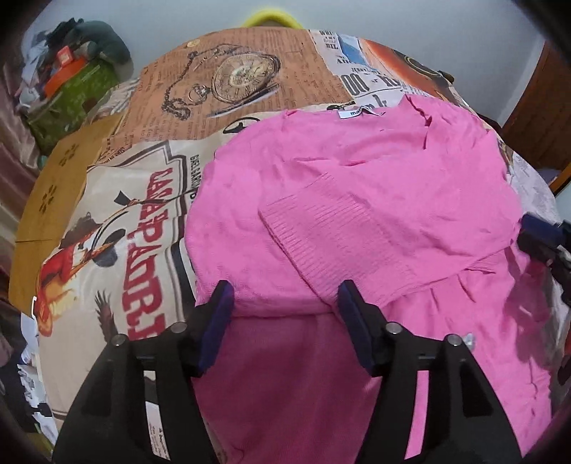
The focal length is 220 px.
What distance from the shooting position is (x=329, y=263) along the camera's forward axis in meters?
0.12

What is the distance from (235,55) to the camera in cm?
31.4

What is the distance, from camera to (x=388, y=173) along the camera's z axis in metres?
0.14

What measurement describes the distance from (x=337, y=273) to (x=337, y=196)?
0.159 ft

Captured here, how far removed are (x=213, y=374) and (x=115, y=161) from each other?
0.32 meters

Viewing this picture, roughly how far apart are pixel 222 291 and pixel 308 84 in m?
0.32

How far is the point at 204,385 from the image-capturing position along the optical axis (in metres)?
0.10

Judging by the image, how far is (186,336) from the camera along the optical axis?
0.07 m

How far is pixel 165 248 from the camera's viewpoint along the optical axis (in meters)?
0.15

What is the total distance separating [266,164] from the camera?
17.6 cm

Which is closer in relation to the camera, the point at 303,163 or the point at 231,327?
the point at 231,327

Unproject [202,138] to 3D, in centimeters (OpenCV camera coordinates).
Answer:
(-12.4, -13.4, 28.4)

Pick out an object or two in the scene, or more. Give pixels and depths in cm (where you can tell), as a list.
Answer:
- printed cloth [150,221]
- printed tablecloth [250,89]: 30.0 cm
- pink cardigan [357,200]: 12.9 cm

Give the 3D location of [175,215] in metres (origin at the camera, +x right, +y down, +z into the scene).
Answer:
(-0.108, -0.014, 0.192)

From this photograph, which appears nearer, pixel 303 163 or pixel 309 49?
pixel 303 163

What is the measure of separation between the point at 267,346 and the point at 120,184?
0.922ft

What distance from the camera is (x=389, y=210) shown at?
0.12 meters

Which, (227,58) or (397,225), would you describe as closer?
(397,225)
